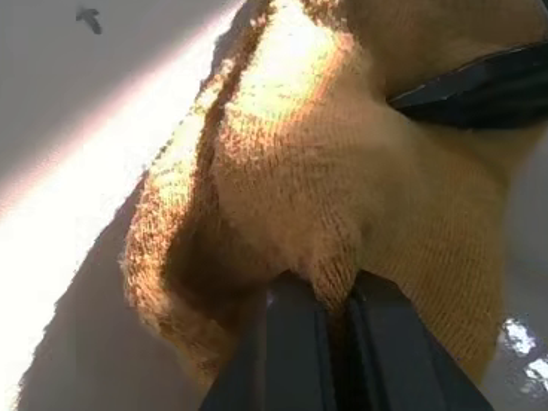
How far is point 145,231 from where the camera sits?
0.367ft

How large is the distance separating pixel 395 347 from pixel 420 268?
0.05 m

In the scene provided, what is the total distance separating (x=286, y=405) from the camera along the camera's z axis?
0.204ft

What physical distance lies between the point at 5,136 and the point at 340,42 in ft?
0.30

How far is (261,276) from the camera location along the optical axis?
107 mm

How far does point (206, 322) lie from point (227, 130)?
0.04 m

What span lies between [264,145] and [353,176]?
0.060ft

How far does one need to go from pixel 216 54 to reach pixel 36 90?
0.166ft

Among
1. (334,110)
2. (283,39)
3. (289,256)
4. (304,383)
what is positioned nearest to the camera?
(304,383)

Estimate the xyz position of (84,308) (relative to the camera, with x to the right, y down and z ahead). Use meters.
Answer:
(-0.035, 0.019, 0.106)

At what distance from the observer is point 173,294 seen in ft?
0.35

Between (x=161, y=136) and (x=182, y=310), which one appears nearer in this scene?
(x=182, y=310)

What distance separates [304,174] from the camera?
0.340 ft

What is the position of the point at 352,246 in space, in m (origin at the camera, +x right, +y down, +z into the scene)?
(0.012, 0.006, 0.090)

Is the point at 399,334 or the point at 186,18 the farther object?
the point at 186,18

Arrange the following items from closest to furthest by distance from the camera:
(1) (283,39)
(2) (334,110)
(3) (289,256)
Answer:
(3) (289,256) < (2) (334,110) < (1) (283,39)

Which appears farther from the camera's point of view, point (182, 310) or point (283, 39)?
point (283, 39)

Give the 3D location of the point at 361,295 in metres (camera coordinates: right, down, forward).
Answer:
(0.012, 0.013, 0.082)

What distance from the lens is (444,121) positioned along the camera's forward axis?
6.77 inches

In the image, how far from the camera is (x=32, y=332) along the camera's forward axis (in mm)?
101

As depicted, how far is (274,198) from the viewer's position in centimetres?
10.4

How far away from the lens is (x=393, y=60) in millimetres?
177

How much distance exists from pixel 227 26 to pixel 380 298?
112 millimetres
